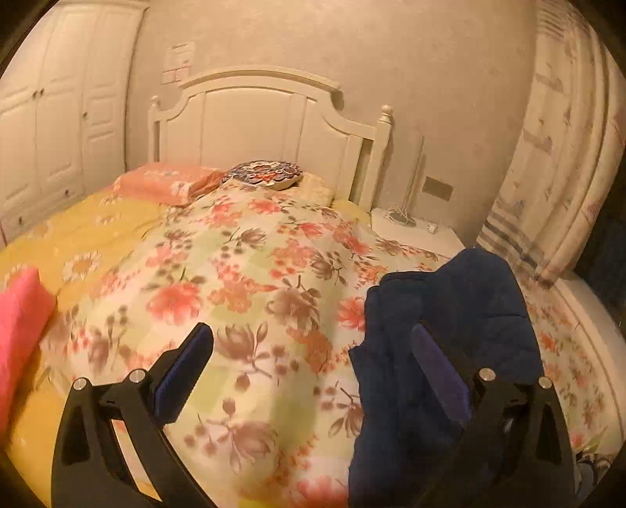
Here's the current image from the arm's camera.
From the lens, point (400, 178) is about 118 centimetres away.
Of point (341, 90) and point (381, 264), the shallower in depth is point (381, 264).
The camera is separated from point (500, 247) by 89 centimetres.
